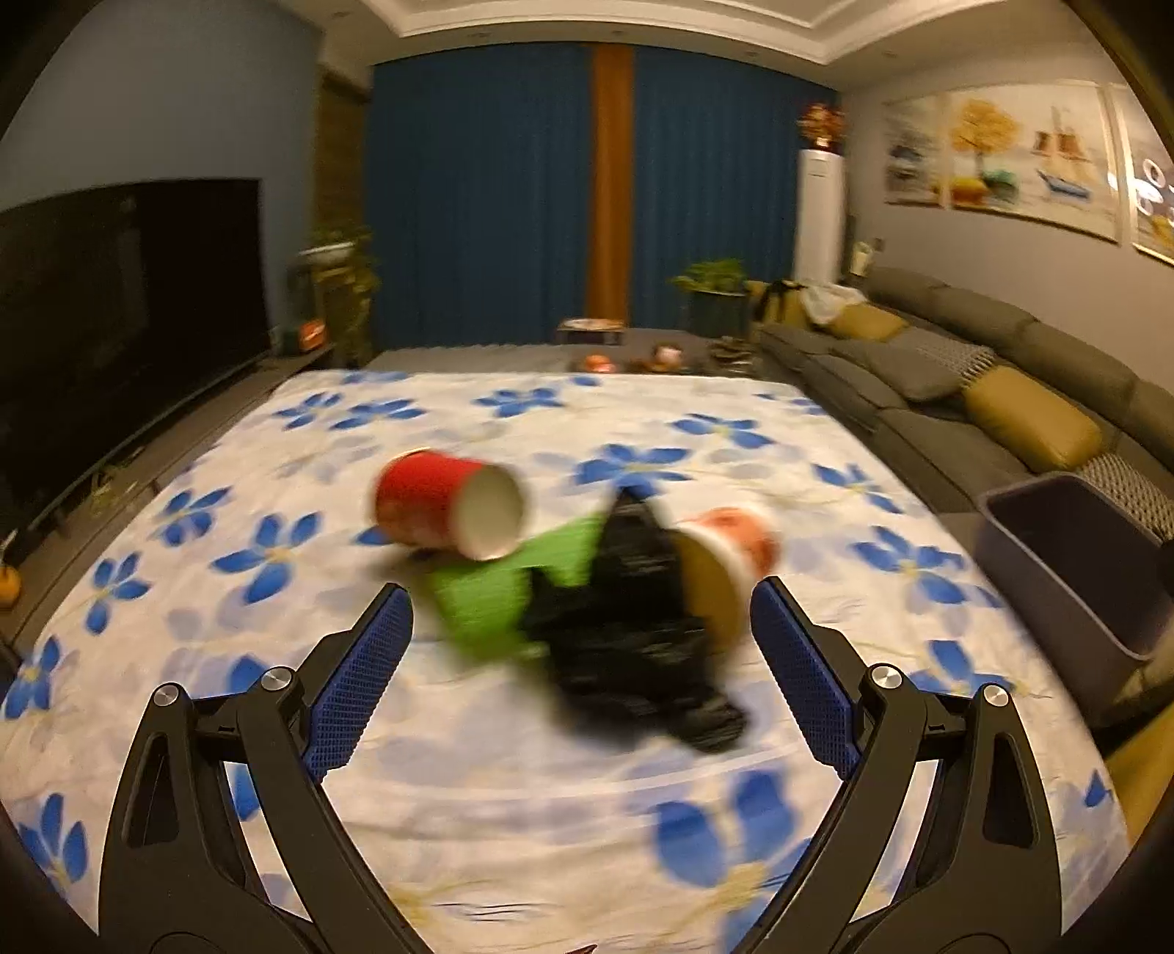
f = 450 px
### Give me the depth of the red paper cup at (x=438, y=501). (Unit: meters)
0.222 meters or so.

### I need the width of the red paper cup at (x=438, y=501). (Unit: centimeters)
About 5.0 centimeters across.

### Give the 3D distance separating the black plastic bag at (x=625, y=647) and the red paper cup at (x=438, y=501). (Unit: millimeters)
Around 118 millimeters.

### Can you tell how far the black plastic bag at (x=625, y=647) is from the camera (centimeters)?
17.5 centimeters, roughly.

